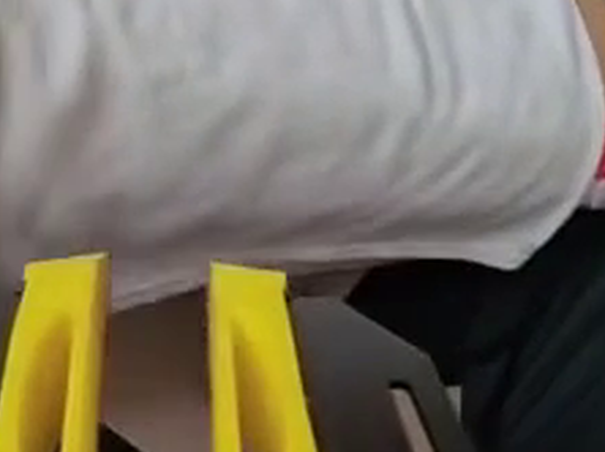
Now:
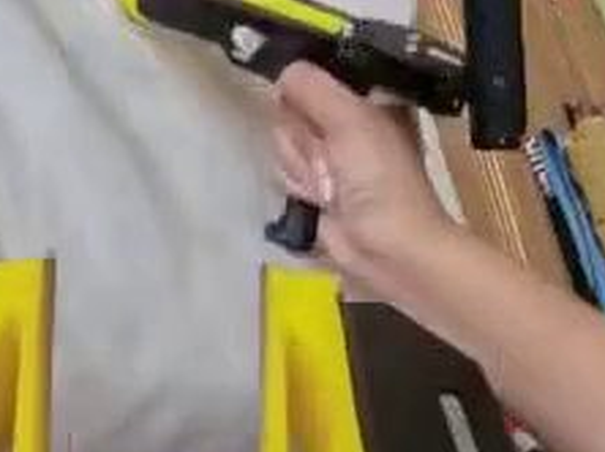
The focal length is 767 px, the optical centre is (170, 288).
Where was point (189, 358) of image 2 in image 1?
[277, 66]
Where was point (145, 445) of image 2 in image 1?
[235, 163]
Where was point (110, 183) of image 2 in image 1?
out of view
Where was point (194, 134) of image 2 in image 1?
out of view
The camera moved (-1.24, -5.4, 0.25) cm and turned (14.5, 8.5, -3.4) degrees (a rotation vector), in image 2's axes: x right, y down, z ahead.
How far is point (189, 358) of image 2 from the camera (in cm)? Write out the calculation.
Match in image 1: (277, 66)
Lens distortion: small
Without the rotation = (277, 66) rotated by (-14.5, -8.5, 3.4) degrees = (167, 270)
Shift in y = 270 − 358 = -88 px
Pixels from centre = 270 − 288 = -18 px
Depth = (focal length × move down − pixels from centre × move ahead) ÷ shift = (767 × (-5.4) − (-18) × 0.25) ÷ (-88) = (-4141.8 − (-4.5)) ÷ (-88) = -4137.3 ÷ (-88) = 47.0 cm
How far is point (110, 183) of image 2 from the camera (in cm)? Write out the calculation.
Match in image 1: out of view, so can't triangulate
Estimated depth ≈ 45.4 cm
